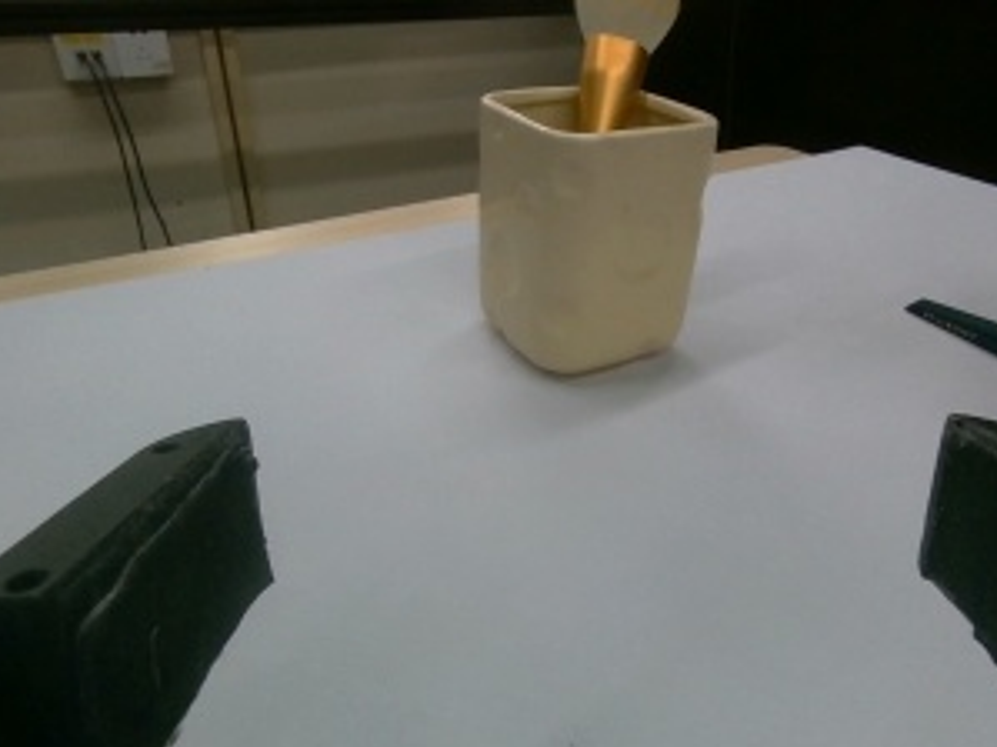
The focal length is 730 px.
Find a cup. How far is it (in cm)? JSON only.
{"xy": [591, 228], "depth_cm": 28.2}
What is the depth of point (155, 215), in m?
1.333
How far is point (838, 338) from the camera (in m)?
0.369
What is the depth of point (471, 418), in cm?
30.0
